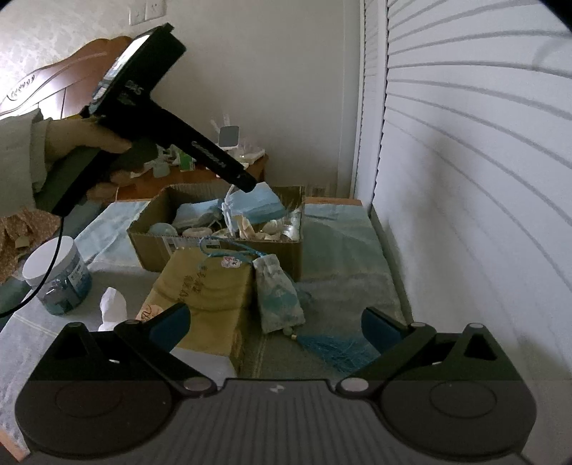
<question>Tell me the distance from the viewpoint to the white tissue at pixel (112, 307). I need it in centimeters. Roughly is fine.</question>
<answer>It's 25cm away.</answer>
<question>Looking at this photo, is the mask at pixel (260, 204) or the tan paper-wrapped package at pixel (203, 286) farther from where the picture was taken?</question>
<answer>The mask.</answer>
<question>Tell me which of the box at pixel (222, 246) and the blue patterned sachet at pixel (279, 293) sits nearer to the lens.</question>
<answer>That's the blue patterned sachet.</answer>
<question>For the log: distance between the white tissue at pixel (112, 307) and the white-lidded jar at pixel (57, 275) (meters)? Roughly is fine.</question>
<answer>Around 0.11m.</answer>
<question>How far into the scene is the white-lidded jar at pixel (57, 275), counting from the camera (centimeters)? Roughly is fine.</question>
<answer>It's about 26cm away.</answer>
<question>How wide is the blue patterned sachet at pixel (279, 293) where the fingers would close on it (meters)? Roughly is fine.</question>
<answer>Just about 0.04m.</answer>
